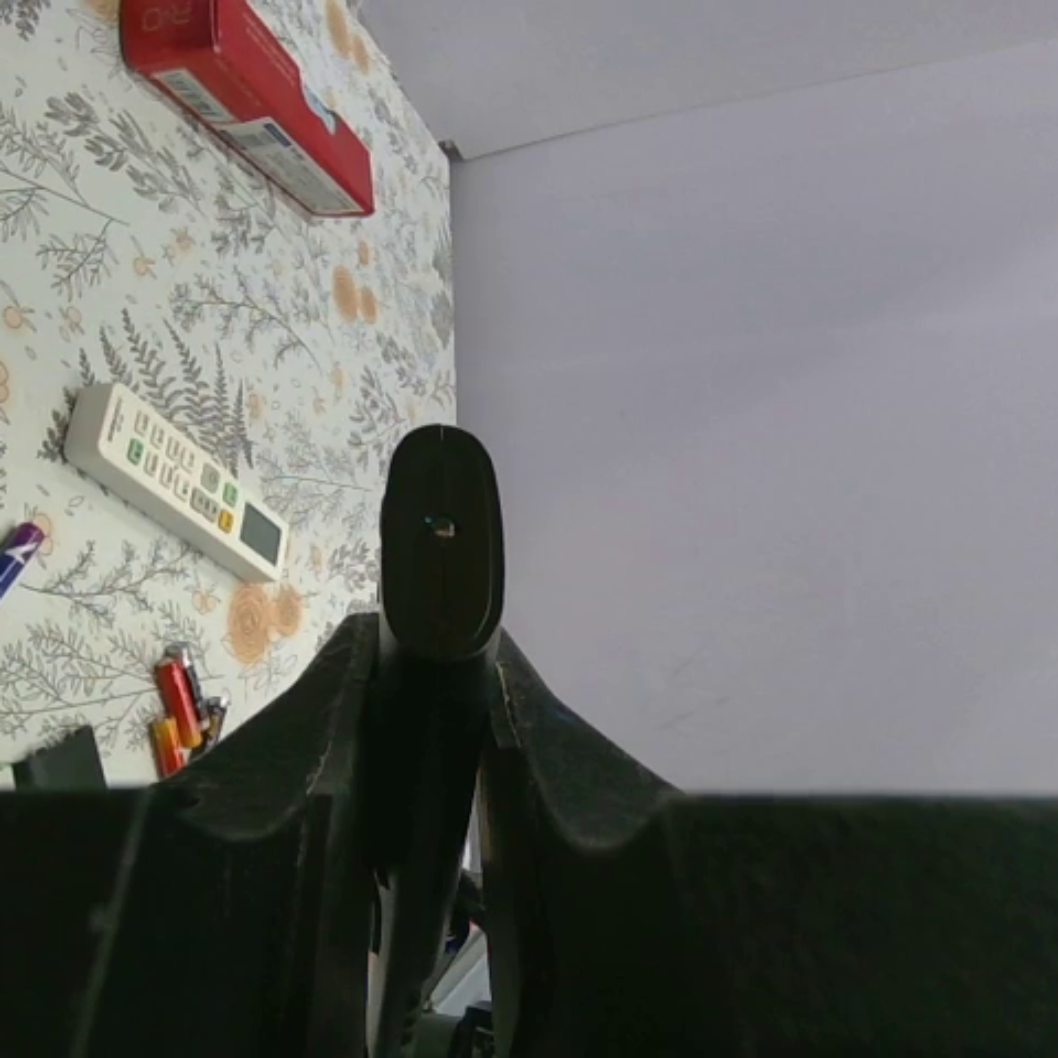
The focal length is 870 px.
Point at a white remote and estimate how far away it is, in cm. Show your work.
Pixel: (170, 472)
Edge pixels: (156, 519), (203, 450)
Apparent size = sqrt((203 - 156)^2 + (519 - 450)^2) = 83 px
Real size: about 3.9 cm
Distance from the camera = focal length * real size / apparent size = 870 * 3.9 / 83 = 40.9 cm
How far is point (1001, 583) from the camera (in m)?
0.712
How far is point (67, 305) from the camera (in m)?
0.353
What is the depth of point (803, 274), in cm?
79.6
